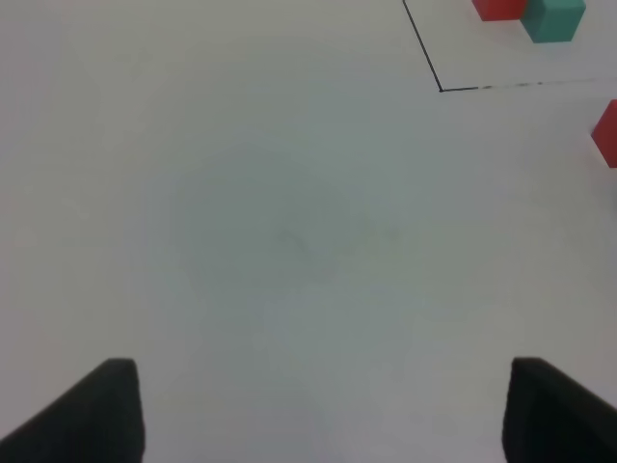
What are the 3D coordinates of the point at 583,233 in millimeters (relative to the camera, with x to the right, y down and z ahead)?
(196, -1, 429)

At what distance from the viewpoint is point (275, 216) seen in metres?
0.429

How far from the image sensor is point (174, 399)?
0.343 m

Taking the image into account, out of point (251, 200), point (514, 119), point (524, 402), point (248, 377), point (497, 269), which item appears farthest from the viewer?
point (514, 119)

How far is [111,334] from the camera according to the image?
1.204 feet

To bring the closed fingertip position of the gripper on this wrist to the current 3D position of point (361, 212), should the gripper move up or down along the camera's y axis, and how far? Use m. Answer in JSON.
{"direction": "up", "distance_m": 0.047}

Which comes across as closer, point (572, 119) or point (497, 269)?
point (497, 269)

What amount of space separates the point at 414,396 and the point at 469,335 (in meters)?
0.058

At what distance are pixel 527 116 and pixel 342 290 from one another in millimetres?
243

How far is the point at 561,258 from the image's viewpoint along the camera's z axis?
1.359 ft

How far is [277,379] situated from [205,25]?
370 mm

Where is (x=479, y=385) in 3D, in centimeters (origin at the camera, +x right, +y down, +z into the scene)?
(10.0, 9.0, 35.5)

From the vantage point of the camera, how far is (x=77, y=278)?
391mm

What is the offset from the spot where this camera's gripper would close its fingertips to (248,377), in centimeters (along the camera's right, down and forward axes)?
(-4.3, 5.6, 22.9)

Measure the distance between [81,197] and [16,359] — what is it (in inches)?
5.10

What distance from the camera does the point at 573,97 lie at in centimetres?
52.1

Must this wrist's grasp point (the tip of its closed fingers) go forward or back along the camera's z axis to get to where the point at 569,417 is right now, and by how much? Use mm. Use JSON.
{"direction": "back", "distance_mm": 26}

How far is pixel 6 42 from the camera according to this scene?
0.542 m

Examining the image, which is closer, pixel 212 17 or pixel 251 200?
pixel 251 200

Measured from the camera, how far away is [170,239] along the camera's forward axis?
16.26 inches

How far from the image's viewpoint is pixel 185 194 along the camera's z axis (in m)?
0.439

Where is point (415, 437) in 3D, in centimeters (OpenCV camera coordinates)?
(5.7, 11.5, 33.4)

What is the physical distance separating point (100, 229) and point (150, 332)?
9.5cm

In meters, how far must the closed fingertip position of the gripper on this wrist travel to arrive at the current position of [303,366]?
0.240

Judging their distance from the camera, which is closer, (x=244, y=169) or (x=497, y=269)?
(x=497, y=269)

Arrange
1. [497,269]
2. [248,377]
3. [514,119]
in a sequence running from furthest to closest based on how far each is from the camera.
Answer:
1. [514,119]
2. [497,269]
3. [248,377]

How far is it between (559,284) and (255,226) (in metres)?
0.214
